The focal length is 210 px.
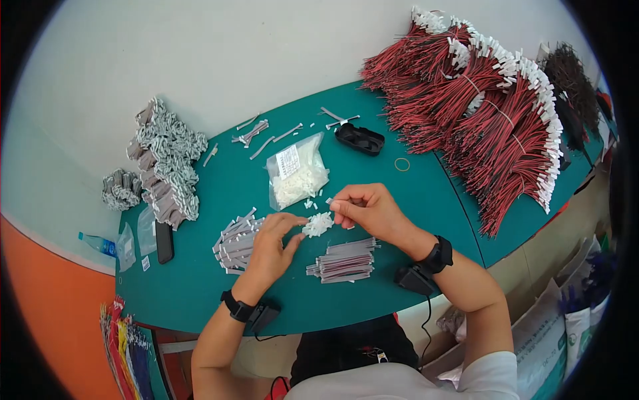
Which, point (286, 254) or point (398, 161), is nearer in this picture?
point (286, 254)

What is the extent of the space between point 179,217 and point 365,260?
0.47 metres

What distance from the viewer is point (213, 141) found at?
24.07 inches

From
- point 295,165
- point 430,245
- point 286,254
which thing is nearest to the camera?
point 430,245

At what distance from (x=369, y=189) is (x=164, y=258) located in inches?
22.44

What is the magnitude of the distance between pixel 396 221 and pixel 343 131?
0.27 metres

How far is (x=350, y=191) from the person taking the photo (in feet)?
0.94

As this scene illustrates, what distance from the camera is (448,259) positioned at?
0.23 m

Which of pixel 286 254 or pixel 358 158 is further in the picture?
pixel 358 158

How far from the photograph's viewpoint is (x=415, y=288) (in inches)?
10.01

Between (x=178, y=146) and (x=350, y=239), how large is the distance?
0.53m

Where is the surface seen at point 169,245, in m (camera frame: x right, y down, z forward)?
(-0.407, 0.145, 0.466)

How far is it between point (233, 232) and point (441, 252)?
0.39m

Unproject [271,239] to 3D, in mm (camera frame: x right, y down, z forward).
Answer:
(-62, 68, 304)

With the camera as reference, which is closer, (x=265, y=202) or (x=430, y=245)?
(x=430, y=245)

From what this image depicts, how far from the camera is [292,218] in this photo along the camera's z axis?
1.123 feet

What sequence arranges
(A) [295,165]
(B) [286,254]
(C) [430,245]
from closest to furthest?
(C) [430,245] → (B) [286,254] → (A) [295,165]

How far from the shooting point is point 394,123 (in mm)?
428

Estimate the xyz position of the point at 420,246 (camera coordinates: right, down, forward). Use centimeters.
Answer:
(15.0, 7.1, 24.8)

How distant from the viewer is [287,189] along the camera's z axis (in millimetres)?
408

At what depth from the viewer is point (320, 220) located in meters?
0.39

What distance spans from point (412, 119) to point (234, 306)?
50.5 centimetres

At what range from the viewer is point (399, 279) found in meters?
0.25
